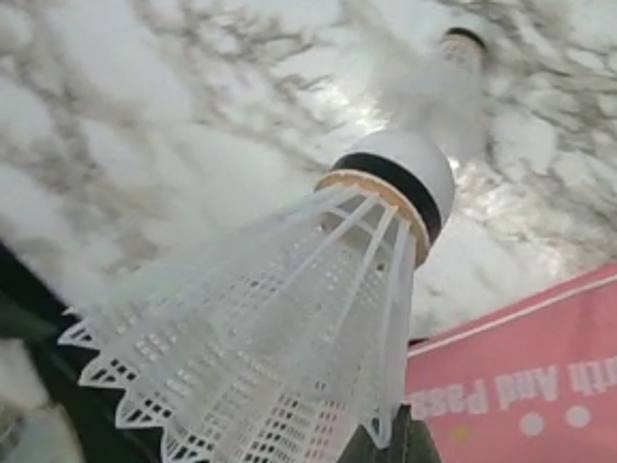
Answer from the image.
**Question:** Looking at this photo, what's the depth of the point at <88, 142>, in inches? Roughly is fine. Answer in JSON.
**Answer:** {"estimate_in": 23}

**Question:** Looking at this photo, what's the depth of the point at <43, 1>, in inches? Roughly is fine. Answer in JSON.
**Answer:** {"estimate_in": 24}

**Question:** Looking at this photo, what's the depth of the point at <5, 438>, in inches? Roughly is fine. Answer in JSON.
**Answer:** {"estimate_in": 10}

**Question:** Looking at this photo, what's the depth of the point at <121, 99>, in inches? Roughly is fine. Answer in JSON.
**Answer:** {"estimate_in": 23}

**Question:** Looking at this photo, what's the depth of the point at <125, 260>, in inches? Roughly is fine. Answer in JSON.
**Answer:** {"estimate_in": 22}

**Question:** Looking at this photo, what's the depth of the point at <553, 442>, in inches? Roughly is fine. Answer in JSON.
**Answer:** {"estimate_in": 16}

